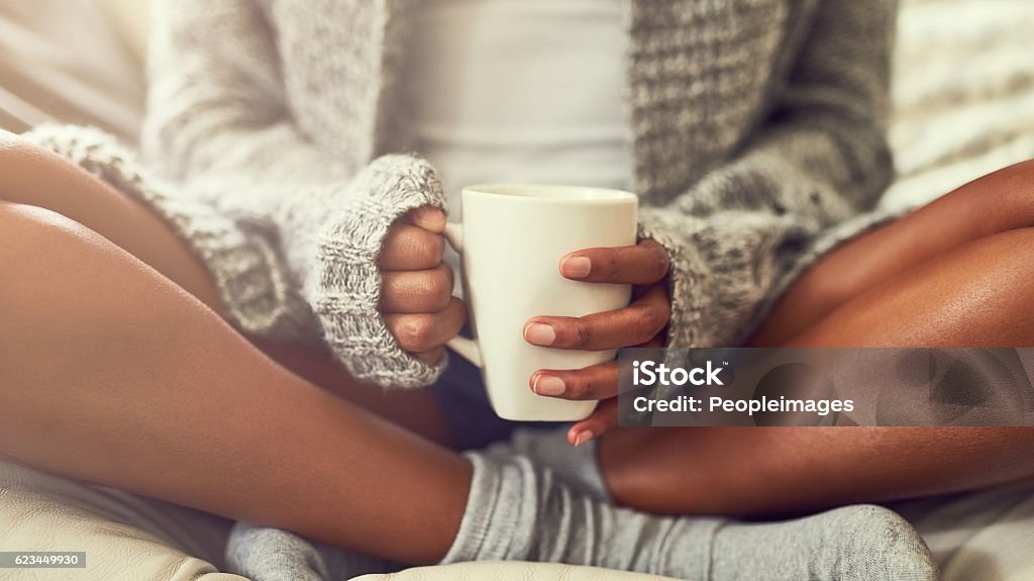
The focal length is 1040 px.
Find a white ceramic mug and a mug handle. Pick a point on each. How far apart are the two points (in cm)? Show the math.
White ceramic mug: at (532, 283), depth: about 47.7 cm
Mug handle: at (457, 341), depth: about 51.8 cm
Offset across the image: about 4.6 cm
Depth offset = 51.8 - 47.7 = 4.1 cm
Distance = sqrt(offset across the image^2 + depth offset^2) = sqrt(4.6^2 + 4.1^2) = 6.2 cm
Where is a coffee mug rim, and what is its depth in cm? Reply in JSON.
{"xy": [570, 200], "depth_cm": 46.5}
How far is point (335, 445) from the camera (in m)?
0.520
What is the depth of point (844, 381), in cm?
51.6
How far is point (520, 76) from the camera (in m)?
0.697
